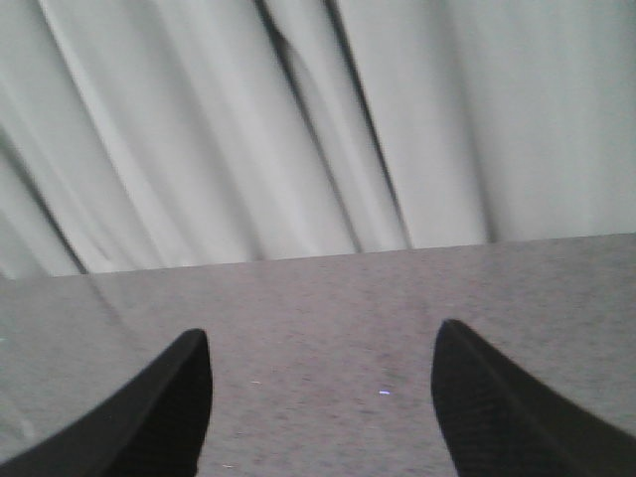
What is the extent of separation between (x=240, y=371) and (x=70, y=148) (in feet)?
1.54

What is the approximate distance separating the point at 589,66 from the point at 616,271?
0.19 metres

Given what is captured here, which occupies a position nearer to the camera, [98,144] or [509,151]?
[509,151]

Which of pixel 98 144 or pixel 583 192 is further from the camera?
pixel 98 144

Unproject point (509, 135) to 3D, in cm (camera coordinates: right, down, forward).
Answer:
(20.2, -9.9, 52.7)

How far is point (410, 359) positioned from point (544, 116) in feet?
0.92

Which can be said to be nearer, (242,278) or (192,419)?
(192,419)

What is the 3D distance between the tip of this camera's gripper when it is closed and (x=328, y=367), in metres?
0.39

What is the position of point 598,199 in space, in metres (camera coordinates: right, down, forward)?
(0.285, -0.030, 0.504)

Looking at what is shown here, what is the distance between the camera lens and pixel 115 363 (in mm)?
646

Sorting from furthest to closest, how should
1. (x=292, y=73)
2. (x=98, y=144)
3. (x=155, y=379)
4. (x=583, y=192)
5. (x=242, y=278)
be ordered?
(x=98, y=144)
(x=242, y=278)
(x=292, y=73)
(x=583, y=192)
(x=155, y=379)

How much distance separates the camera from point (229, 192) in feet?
2.35

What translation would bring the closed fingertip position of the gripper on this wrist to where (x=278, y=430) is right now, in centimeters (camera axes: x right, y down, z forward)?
(-3.9, 15.2, 32.6)

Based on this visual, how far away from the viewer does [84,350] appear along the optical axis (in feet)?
2.31

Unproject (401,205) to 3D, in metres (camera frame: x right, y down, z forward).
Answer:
(0.099, -0.028, 0.595)

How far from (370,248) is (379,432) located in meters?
0.29

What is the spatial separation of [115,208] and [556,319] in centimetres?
68.2

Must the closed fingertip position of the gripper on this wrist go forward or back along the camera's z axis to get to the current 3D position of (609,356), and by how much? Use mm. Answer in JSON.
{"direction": "forward", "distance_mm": 271}

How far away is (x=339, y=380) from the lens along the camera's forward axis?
47.1 centimetres

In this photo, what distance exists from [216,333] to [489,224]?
363mm

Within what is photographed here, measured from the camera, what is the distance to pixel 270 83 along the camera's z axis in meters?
0.58

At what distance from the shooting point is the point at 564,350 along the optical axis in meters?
0.41

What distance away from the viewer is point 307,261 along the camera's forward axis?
0.69 metres

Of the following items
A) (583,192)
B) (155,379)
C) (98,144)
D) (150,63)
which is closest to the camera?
(155,379)

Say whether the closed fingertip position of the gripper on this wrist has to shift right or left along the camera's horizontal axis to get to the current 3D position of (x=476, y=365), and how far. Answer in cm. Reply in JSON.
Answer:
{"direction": "right", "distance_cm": 2.8}

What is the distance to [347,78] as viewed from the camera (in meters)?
0.54

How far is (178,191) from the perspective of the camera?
28.47 inches
